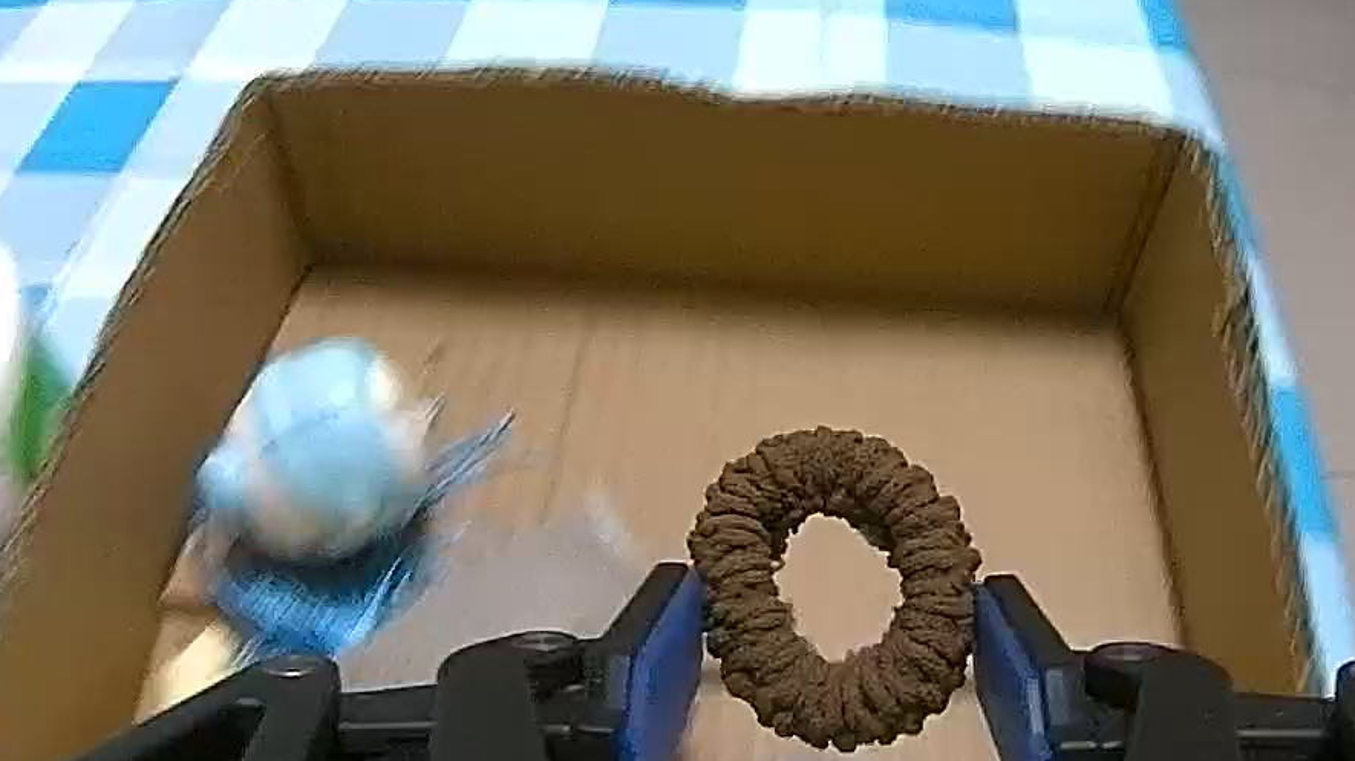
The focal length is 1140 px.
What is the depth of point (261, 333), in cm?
28.1
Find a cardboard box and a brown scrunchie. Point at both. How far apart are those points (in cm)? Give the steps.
Cardboard box: at (662, 274), depth ≈ 31.4 cm
Brown scrunchie: at (882, 689), depth ≈ 15.3 cm
Difference across the image ≈ 8.6 cm
Depth difference = 31.4 − 15.3 = 16.1 cm
Total distance = √(difference across the image² + depth difference²) = √(8.6² + 16.1²) = 18.3 cm
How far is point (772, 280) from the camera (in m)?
0.315
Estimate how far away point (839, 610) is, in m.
0.254
